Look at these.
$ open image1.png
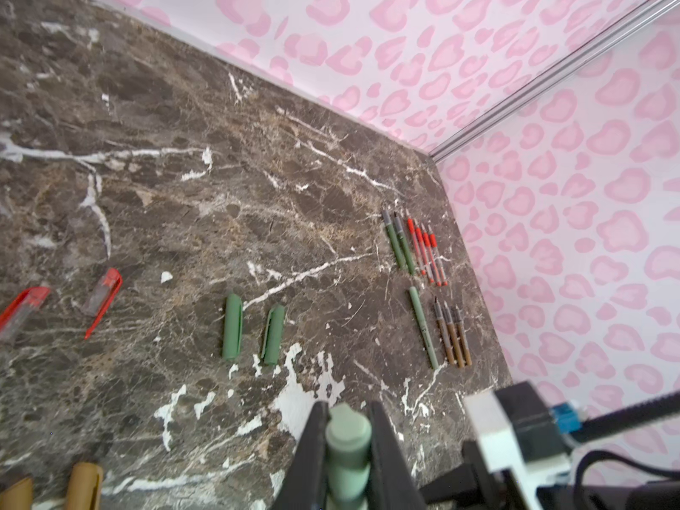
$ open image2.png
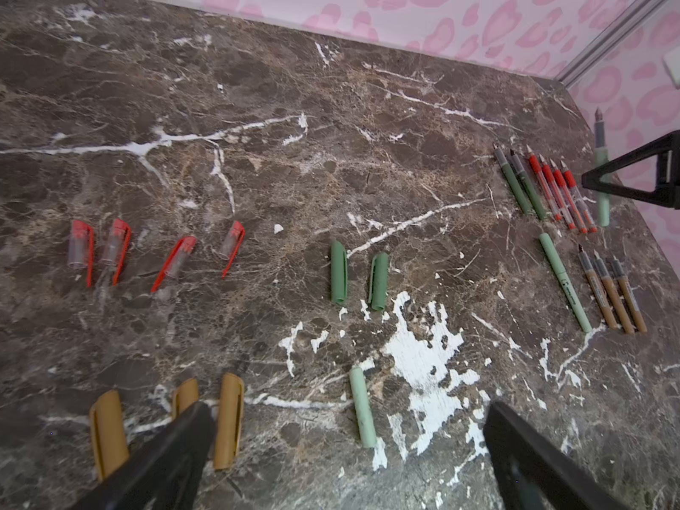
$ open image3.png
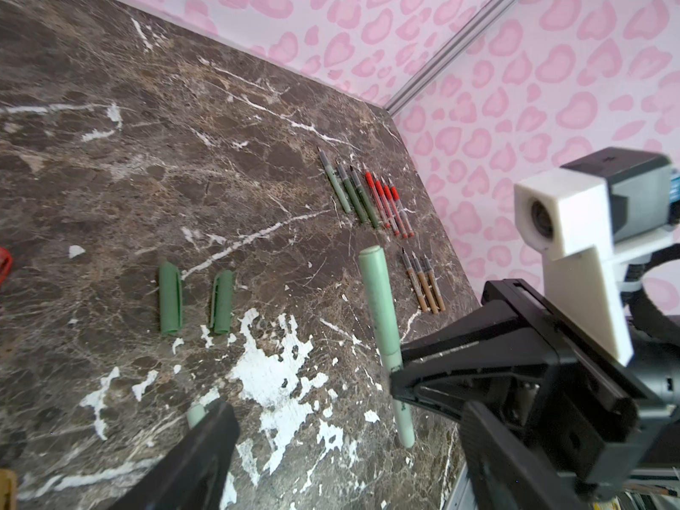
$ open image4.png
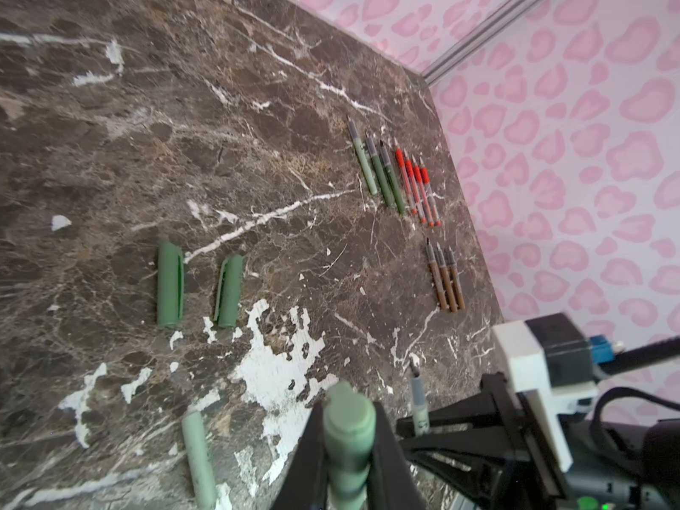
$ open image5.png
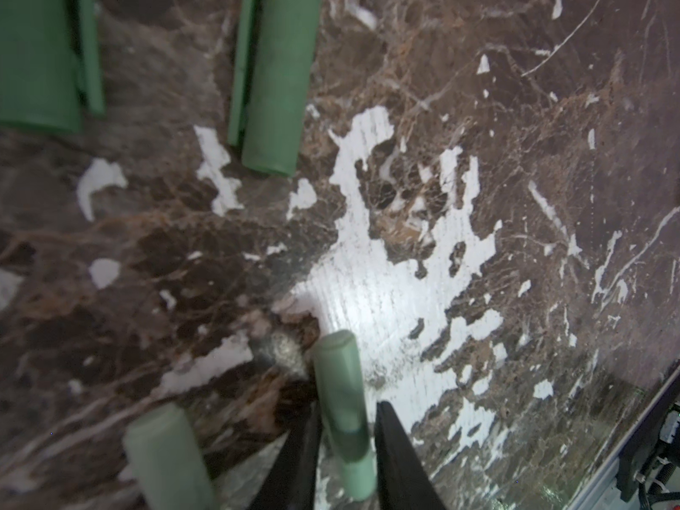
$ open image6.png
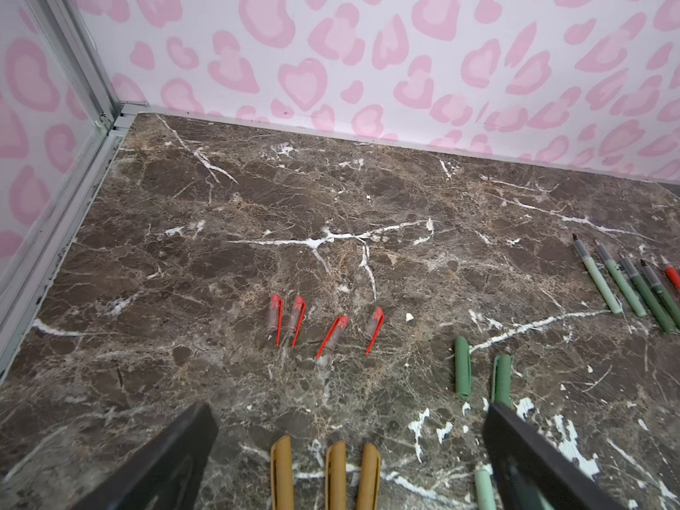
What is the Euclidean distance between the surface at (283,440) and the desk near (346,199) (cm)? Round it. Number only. 28
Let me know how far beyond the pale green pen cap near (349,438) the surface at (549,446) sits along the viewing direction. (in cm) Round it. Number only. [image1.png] 9
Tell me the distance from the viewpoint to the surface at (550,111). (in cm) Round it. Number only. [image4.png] 62
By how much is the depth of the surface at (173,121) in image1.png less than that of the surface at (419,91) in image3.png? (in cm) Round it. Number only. 49
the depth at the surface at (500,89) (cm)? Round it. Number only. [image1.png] 70
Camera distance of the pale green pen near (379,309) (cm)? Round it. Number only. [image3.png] 15
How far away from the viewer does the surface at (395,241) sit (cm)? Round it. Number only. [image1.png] 54
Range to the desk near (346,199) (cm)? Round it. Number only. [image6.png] 41
